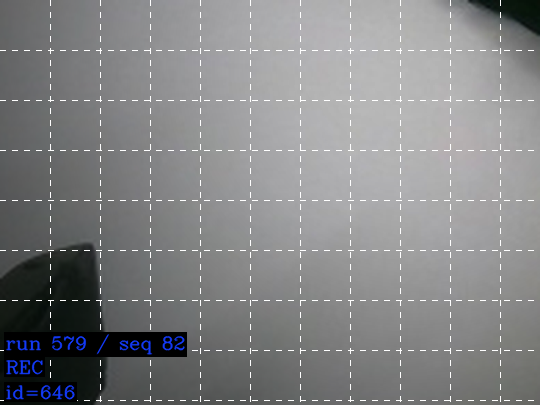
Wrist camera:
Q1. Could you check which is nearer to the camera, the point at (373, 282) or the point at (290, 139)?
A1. The point at (373, 282)

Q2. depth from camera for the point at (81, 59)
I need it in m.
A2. 0.223m

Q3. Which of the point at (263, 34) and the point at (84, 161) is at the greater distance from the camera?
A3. The point at (263, 34)

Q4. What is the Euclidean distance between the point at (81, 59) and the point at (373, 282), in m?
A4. 0.133m

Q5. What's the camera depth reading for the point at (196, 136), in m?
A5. 0.209m

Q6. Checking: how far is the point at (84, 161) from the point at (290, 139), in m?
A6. 0.071m

